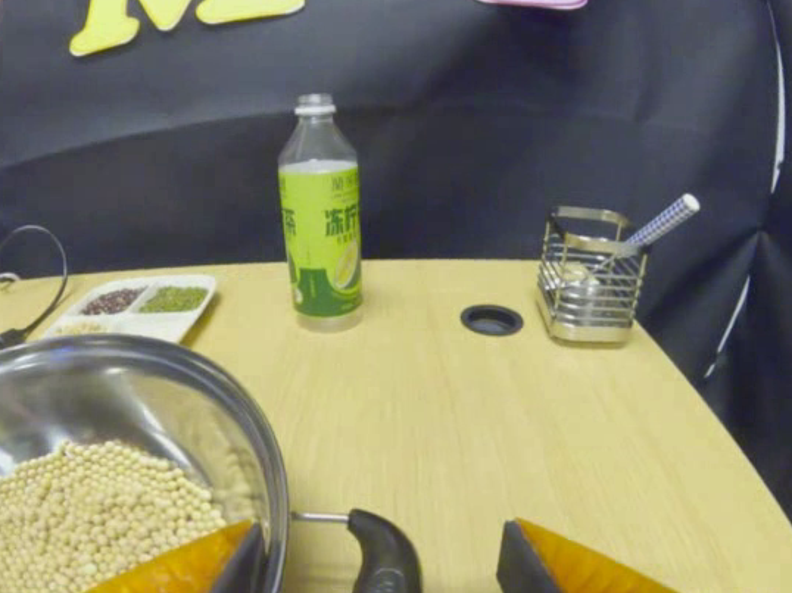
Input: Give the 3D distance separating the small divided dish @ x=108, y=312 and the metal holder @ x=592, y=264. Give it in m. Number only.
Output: 0.453
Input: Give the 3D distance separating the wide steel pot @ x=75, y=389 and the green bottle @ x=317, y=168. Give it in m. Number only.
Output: 0.240
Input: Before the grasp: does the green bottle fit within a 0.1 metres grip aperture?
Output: Yes.
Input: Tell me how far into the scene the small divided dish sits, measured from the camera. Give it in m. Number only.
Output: 0.419
